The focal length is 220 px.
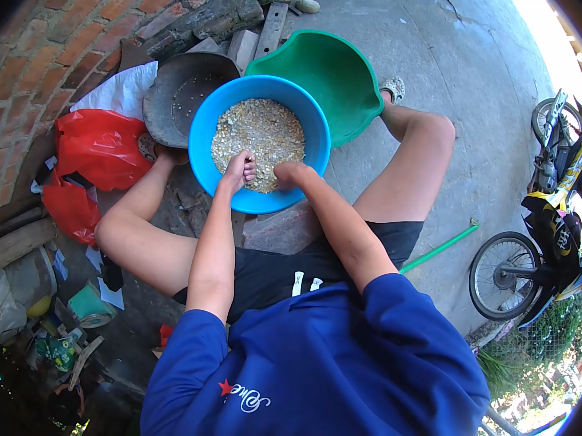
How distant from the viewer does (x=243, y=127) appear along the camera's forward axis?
646 millimetres

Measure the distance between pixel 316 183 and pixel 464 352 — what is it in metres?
0.412

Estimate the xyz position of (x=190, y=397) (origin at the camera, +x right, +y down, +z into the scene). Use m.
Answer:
(-0.115, 0.208, 0.176)

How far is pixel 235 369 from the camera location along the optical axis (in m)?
0.256

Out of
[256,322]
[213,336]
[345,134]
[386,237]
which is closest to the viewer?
[213,336]

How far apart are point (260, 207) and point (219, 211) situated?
0.570 ft

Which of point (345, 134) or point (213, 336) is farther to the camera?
point (345, 134)

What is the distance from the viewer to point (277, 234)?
0.539 m

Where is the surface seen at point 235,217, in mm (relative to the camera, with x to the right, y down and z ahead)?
(-251, -1, 994)

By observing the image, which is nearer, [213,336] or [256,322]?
[213,336]

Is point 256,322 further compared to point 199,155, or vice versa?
point 199,155

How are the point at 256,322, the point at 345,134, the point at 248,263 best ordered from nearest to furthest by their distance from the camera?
the point at 256,322
the point at 248,263
the point at 345,134

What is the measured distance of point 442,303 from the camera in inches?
46.93

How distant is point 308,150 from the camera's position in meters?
0.680

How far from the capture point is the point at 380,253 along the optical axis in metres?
0.334

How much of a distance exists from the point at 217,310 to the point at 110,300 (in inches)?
59.38

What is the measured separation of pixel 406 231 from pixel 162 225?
1.051 meters

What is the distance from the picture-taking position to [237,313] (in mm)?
402

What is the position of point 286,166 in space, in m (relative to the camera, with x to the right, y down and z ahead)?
(-0.011, -0.133, 0.563)

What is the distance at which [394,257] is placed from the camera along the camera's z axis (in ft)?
1.343

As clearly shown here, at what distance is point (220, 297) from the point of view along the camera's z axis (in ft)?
1.100

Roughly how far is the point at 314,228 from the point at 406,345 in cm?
36.4

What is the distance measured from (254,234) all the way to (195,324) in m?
0.304
